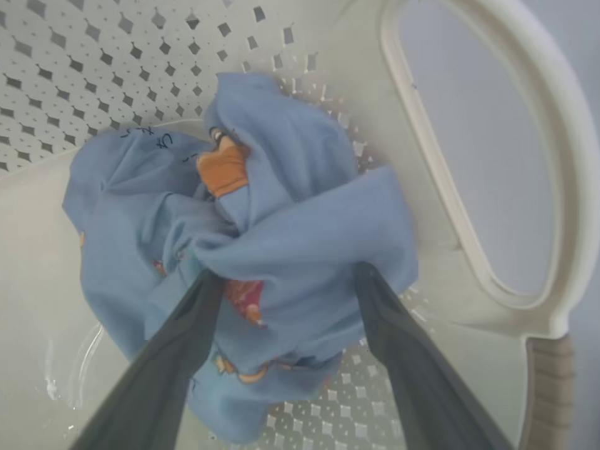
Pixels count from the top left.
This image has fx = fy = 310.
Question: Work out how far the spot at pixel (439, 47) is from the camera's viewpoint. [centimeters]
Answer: It's about 26.7 centimetres away.

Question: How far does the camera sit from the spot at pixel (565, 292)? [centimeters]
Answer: Close to 8.2 centimetres.

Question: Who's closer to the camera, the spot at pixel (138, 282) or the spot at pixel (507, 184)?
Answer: Should be the spot at pixel (138, 282).

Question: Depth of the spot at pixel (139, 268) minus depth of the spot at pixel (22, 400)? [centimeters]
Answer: That's about -6.4 centimetres.

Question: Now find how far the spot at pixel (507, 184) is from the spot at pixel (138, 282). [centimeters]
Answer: The distance is about 30.6 centimetres.

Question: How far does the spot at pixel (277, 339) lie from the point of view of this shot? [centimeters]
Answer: The spot at pixel (277, 339) sits about 10.1 centimetres away.

